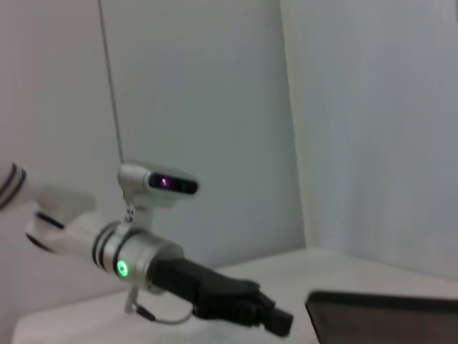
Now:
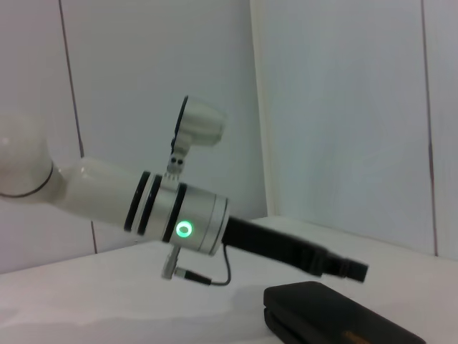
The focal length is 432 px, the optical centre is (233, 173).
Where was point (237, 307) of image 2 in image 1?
out of view
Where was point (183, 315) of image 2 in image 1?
out of view
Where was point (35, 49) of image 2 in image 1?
[87, 99]
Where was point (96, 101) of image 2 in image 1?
[143, 145]
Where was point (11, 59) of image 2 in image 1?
[66, 110]
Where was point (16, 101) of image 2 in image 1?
[69, 149]
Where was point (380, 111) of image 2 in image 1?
[425, 146]
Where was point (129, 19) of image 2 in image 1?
[172, 67]
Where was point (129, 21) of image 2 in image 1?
[172, 69]
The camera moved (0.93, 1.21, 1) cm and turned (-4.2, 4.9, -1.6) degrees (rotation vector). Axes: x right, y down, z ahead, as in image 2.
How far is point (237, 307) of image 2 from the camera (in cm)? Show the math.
In image 1: out of view, so can't triangulate
Depth by eye: about 54.1 cm
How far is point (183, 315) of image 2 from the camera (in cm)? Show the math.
In image 1: out of view, so can't triangulate
Depth by eye: about 52.9 cm
